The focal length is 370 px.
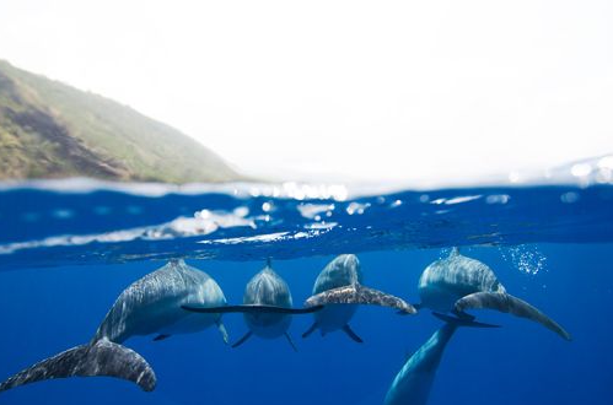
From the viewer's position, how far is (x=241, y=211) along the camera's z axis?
10794 mm

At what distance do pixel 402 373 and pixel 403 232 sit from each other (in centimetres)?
680

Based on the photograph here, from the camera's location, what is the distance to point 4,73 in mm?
5217

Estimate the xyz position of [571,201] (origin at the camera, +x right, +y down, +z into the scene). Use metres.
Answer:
(8.34, 0.05, 13.07)

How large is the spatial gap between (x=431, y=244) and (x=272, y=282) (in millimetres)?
13930

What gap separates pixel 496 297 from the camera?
20.8ft

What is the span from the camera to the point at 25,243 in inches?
493

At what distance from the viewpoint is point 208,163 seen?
8354mm

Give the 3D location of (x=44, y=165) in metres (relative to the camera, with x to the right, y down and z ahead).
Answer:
(-5.05, -0.72, 6.65)

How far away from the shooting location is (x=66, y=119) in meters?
6.03

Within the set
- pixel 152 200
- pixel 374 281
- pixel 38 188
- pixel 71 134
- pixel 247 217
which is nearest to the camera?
pixel 71 134

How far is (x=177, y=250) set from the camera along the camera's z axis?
1615 cm

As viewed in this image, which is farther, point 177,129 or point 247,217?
point 247,217

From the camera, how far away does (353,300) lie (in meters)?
6.42

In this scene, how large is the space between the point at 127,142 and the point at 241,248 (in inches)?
415

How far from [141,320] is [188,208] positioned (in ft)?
12.5

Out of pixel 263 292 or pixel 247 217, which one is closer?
pixel 263 292

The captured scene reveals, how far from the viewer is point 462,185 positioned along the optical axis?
418 inches

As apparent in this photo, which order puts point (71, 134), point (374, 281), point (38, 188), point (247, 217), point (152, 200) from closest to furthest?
point (71, 134) → point (38, 188) → point (152, 200) → point (247, 217) → point (374, 281)

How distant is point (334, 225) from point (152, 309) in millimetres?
7879

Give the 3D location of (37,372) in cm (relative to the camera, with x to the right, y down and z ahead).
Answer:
(-384, 243, 474)

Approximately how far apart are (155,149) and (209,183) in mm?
1520
